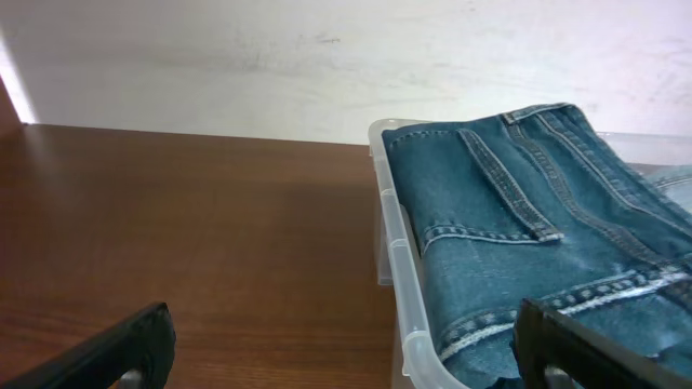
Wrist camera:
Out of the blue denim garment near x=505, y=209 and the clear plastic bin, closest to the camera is the clear plastic bin.
